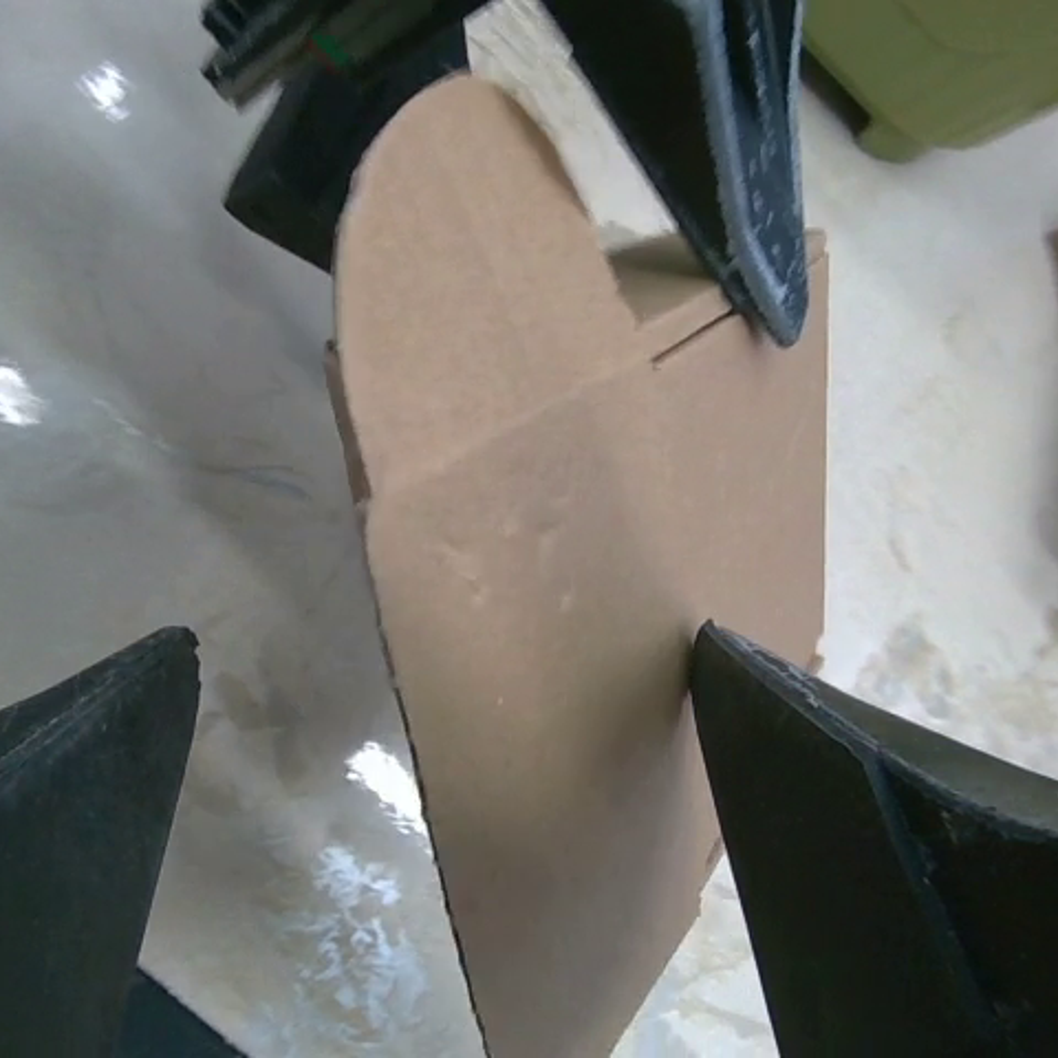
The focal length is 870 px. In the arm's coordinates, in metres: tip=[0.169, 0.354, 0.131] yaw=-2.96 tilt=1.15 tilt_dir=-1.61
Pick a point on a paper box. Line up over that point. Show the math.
Paper box: pixel (587, 461)
Going straight down, the gripper lands at: (441, 646)
Error right in the image ≈ -0.001 m
Error up in the image ≈ 0.019 m
Image right, in the arm's axes = (cos(yaw), sin(yaw)) = (cos(-2.96), sin(-2.96)) = (-0.984, -0.181)
Image up, in the arm's axes = (-sin(yaw), cos(yaw)) = (0.181, -0.984)
Move = error right × image right + error up × image up = -0.001 × (-0.984, -0.181) + 0.019 × (0.181, -0.984) = (0.004, -0.019) m
Goal = tip + move = (0.169, 0.354) + (0.004, -0.019) = (0.173, 0.335) m
Distance to move = √(0.004² + (-0.019)²) = 0.019 m
Lined up to begin with (within 0.02 m)? 0.019 < 0.02, so yes
